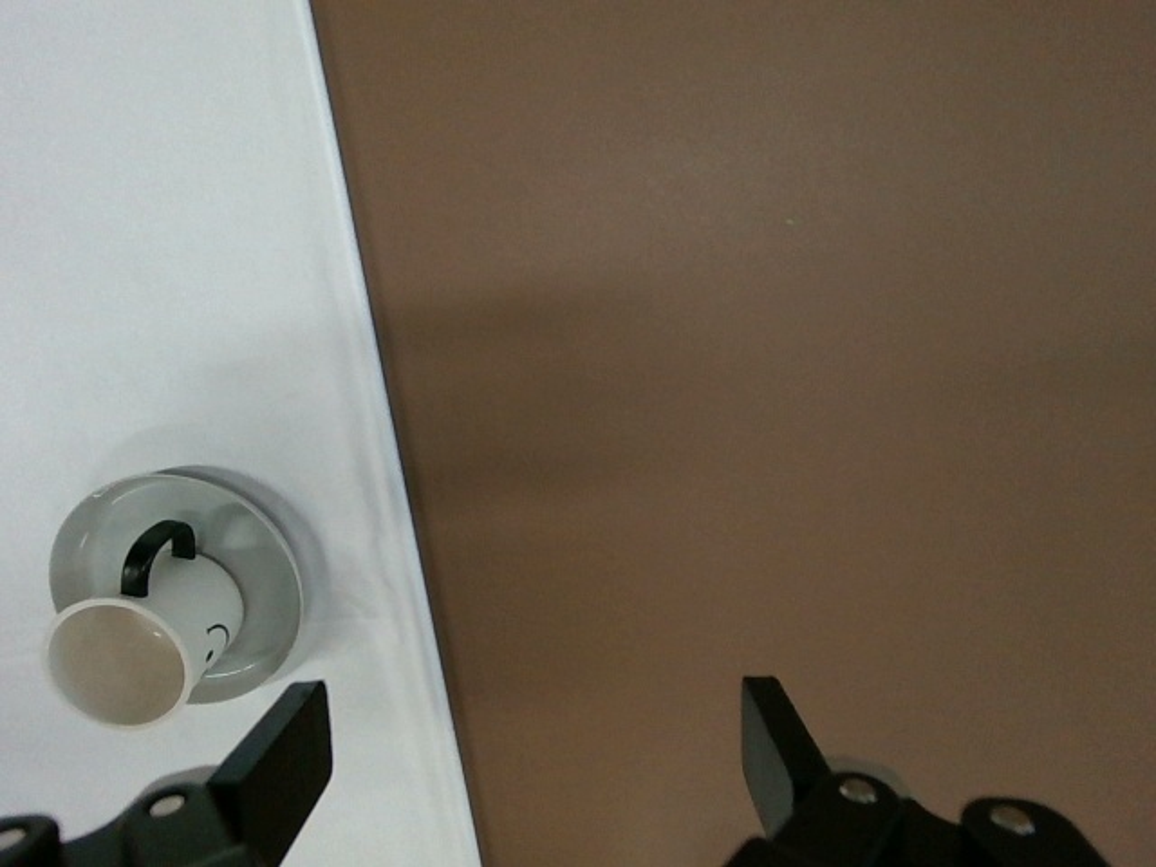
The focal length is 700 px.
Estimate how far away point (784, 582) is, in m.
0.510
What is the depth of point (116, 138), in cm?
44.3
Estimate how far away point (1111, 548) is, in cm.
49.6
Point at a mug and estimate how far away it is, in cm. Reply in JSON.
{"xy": [118, 660], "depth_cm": 45.3}
